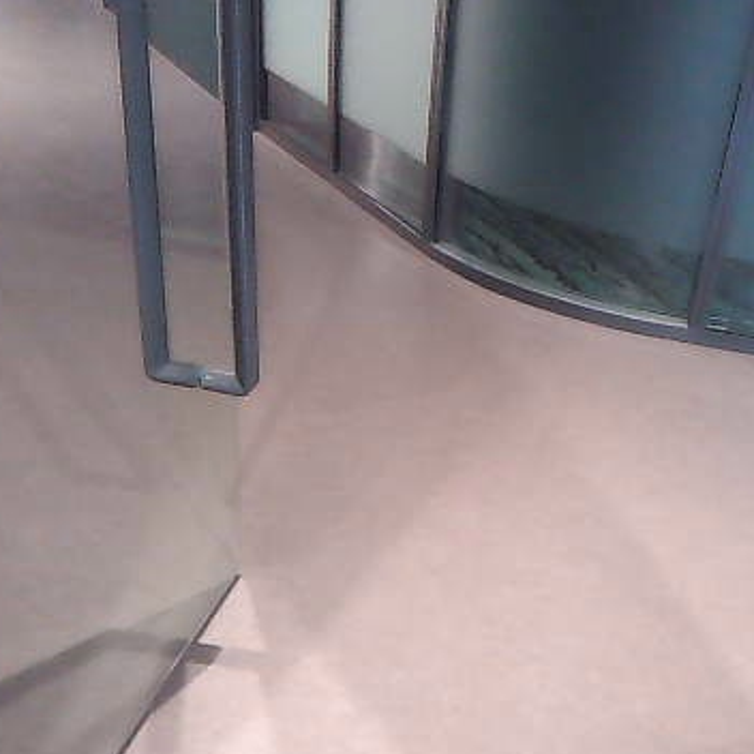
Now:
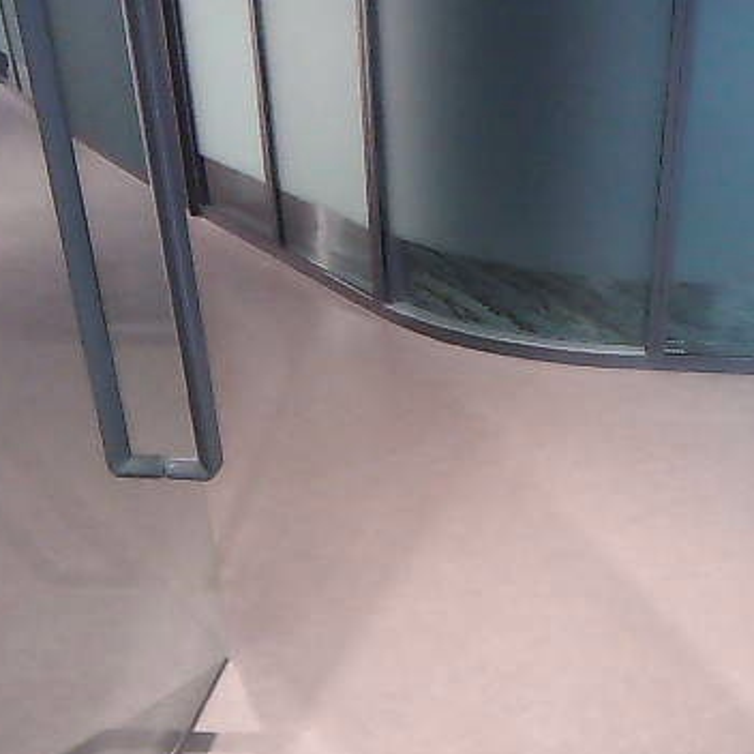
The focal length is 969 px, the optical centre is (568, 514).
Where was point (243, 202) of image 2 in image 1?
[300, 121]
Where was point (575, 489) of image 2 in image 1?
[600, 453]
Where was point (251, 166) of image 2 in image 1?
[313, 86]
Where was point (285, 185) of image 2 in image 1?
[347, 111]
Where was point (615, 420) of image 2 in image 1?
[648, 390]
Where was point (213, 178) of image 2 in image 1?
[273, 93]
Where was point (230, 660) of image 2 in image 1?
[241, 578]
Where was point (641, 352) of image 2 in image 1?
[683, 324]
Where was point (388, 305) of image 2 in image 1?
[435, 244]
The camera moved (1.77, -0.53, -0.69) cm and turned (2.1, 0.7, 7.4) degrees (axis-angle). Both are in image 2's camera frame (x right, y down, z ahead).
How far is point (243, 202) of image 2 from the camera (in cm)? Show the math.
Match in image 1: (300, 121)
Lens distortion: small
Corrected for the turn = (300, 121) rotated by (-2.1, -0.7, -7.4) degrees = (245, 198)
Disparity in y = 198 − 202 = -4 px, too small to triangulate
Estimated depth ≈ 328.9 cm
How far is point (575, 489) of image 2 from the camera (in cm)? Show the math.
Match in image 1: (600, 453)
Lens distortion: small
Corrected for the turn = (600, 453) rotated by (-2.1, -0.7, -7.4) degrees = (582, 486)
Disparity in x = 582 − 575 = 7 px, too small to triangulate
Estimated depth ≈ 210.5 cm
